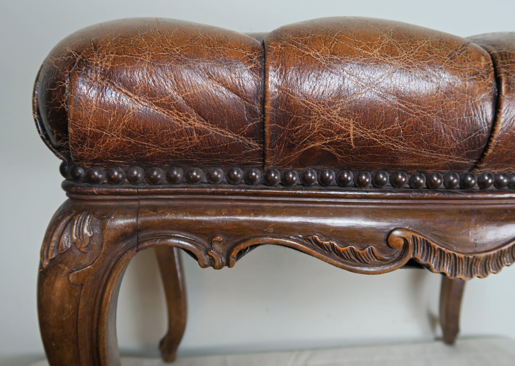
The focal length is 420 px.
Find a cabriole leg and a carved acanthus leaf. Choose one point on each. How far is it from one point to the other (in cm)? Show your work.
Cabriole leg: at (450, 307), depth ≈ 54.8 cm
Carved acanthus leaf: at (70, 235), depth ≈ 23.9 cm
Gap across the image ≈ 37.9 cm
Depth gap = 54.8 − 23.9 = 30.9 cm
Straight-line distance = √(gap across the image² + depth gap²) = √(37.9² + 30.9²) = 48.9 cm
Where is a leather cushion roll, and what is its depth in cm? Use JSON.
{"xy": [375, 97], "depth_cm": 23.1}
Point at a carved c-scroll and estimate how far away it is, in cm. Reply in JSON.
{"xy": [334, 253], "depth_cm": 25.0}
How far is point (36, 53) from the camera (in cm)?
49.4
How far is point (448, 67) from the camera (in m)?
0.236
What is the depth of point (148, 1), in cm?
49.5
